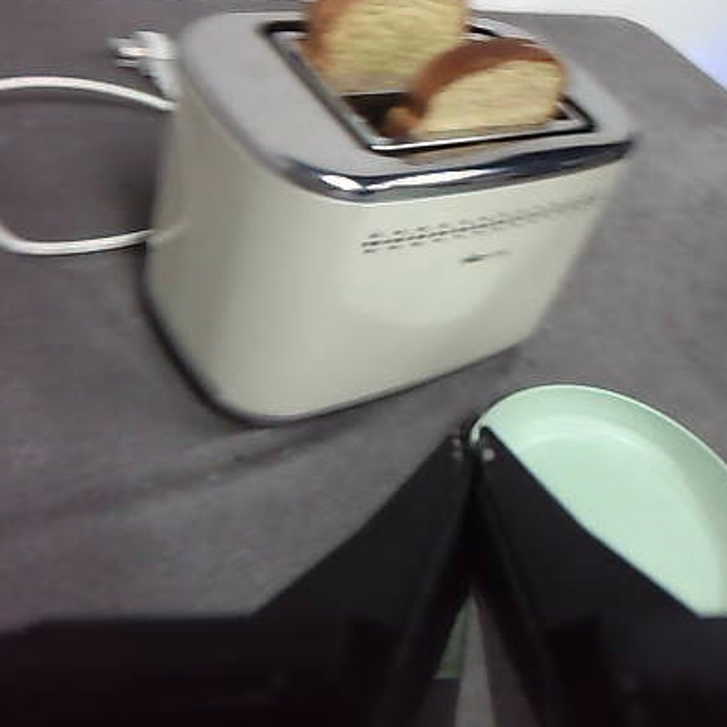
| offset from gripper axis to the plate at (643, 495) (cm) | 10.7 right / 23.3 down |
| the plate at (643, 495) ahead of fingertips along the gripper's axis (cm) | 32.7 |
